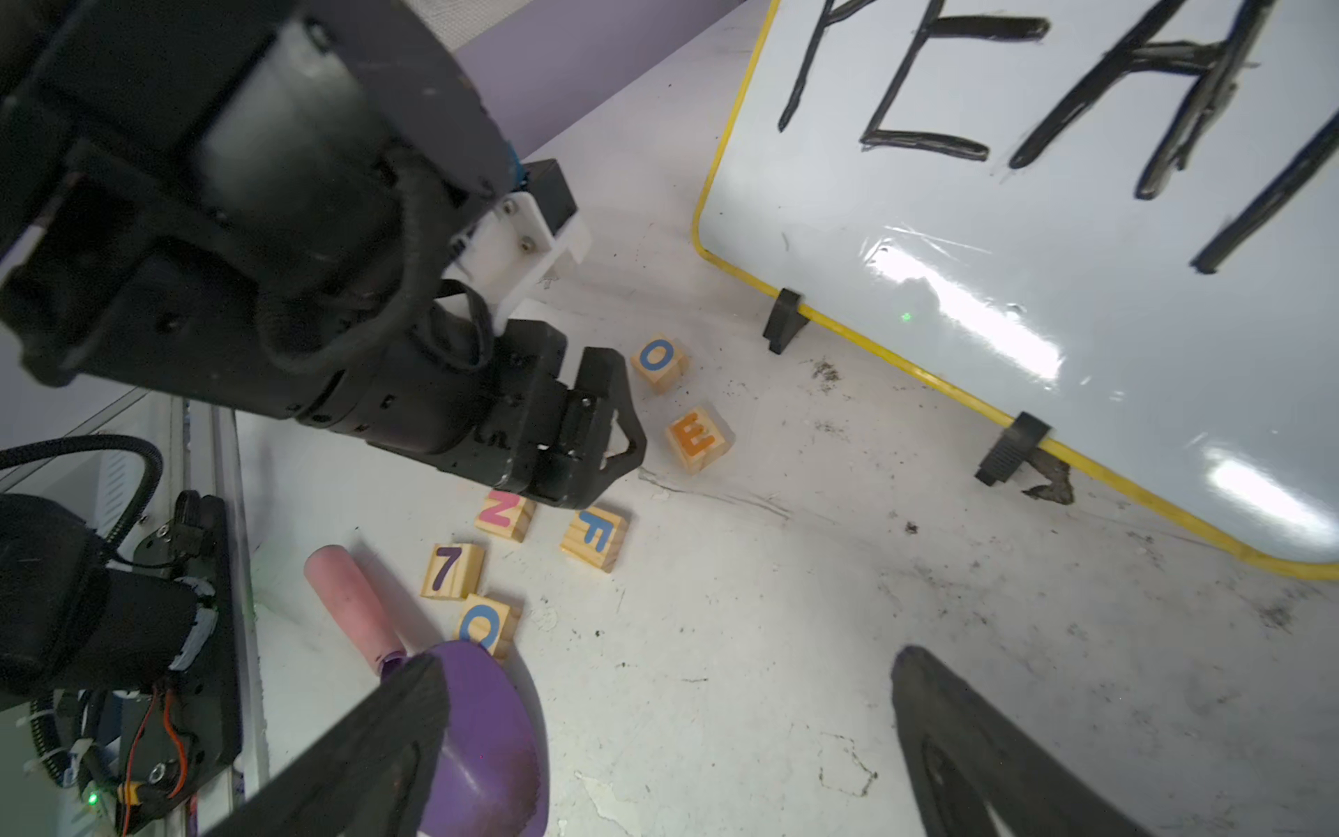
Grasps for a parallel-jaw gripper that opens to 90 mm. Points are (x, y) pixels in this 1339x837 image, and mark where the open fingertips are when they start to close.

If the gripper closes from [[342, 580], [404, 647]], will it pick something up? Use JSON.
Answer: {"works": false, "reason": "too_narrow"}

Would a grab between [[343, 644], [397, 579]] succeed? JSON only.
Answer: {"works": true}

